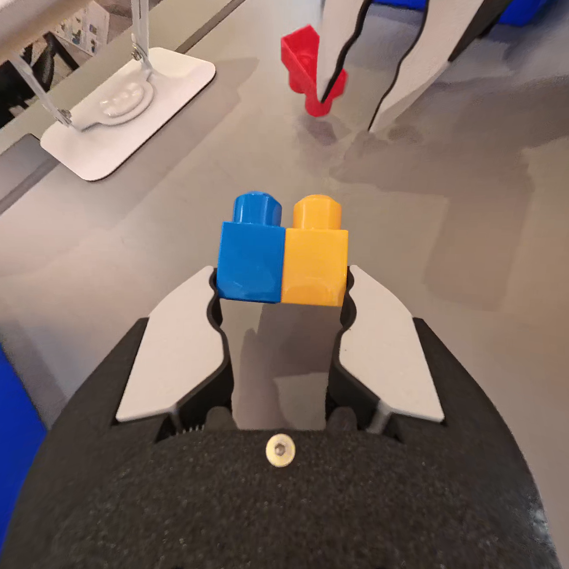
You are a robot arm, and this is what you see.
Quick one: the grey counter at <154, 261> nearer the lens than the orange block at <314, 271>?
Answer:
no
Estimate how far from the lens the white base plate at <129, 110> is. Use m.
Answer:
0.307 m
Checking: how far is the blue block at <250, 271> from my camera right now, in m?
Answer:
0.114 m
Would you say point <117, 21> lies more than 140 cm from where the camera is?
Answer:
yes
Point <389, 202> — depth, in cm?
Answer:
20.1 cm
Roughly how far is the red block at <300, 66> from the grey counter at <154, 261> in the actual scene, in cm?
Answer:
21.4 cm
